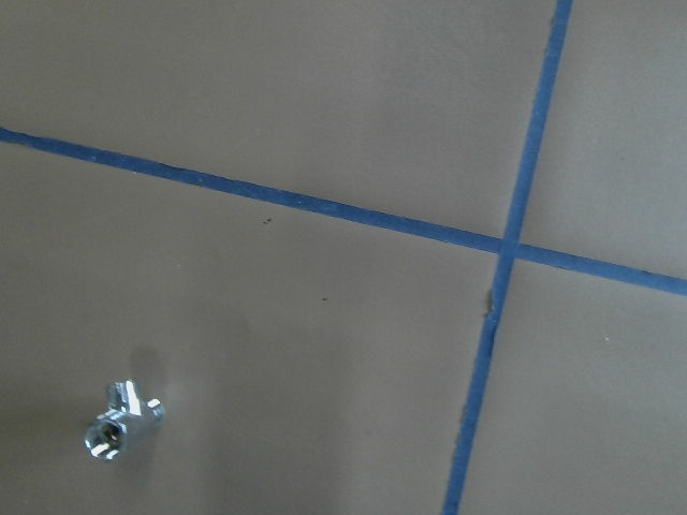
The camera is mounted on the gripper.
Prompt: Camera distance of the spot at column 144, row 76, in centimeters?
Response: 34.4 centimeters

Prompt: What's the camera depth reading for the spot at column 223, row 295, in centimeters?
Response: 33.7 centimeters

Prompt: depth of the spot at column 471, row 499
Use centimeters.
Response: 32.3 centimeters

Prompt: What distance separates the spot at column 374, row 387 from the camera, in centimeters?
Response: 32.8 centimeters

